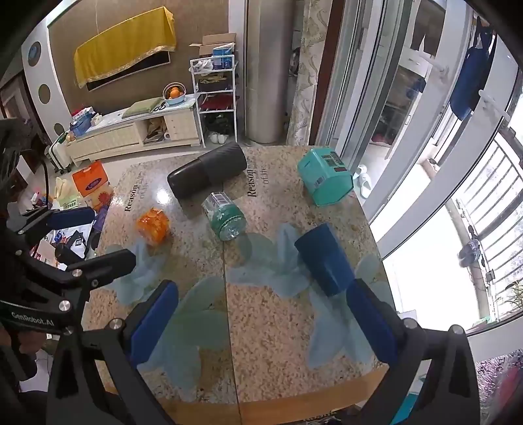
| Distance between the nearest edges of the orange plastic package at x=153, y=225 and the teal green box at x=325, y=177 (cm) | 28.6 |
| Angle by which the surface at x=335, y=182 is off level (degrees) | 89 |
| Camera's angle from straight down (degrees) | 35 |
